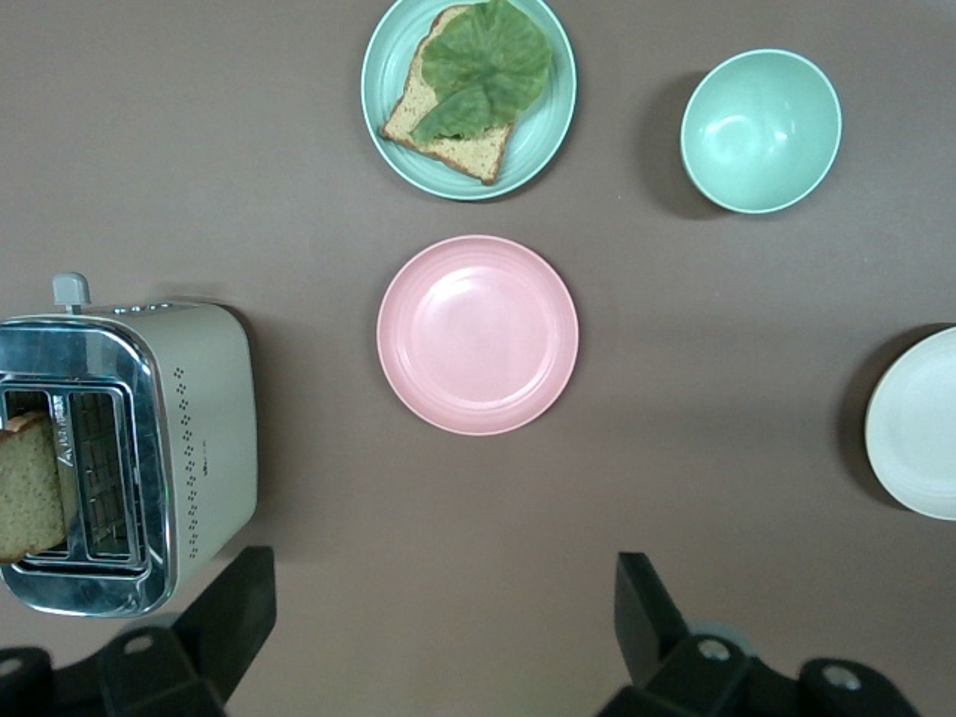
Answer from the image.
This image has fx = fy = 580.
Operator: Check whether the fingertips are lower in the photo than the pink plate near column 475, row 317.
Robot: Yes.
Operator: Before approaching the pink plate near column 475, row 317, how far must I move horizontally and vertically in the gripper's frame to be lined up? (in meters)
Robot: Right 0.002 m, then up 0.073 m.
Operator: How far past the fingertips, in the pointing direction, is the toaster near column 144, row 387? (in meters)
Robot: Roughly 0.273 m.
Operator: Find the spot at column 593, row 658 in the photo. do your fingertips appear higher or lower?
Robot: Higher.
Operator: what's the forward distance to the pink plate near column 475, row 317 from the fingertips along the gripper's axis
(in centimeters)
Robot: Roughly 43.1 cm.
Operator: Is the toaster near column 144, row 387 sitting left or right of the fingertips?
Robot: Left.
